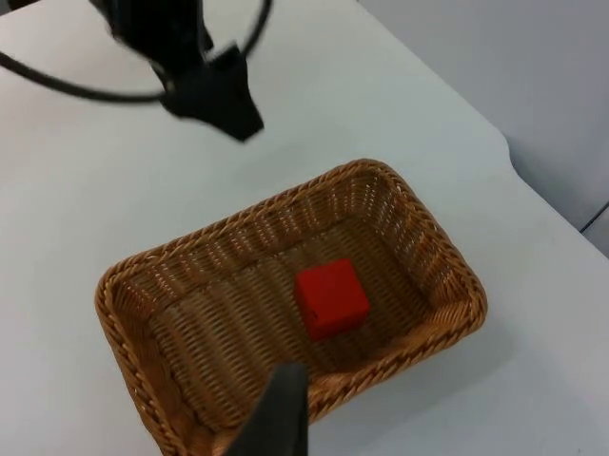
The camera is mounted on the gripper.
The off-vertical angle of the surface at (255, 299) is 88°.
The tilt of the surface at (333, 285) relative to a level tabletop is 0°.
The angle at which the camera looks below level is 60°.
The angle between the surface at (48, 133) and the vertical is 90°.
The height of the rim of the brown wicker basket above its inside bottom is 5cm.
